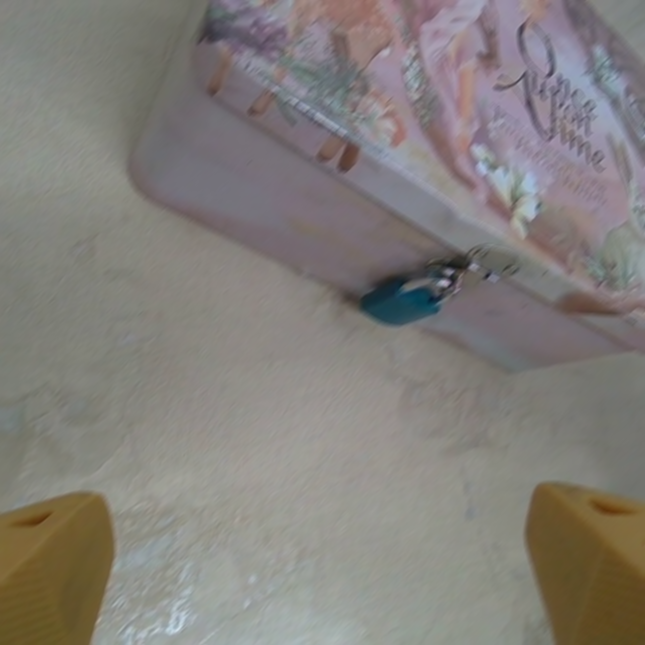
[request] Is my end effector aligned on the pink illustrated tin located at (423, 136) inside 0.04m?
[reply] No.
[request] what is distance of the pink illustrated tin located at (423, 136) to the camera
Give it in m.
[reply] 0.170
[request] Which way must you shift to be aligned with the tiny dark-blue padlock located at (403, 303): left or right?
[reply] right
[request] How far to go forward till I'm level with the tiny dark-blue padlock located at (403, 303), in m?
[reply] 0.131
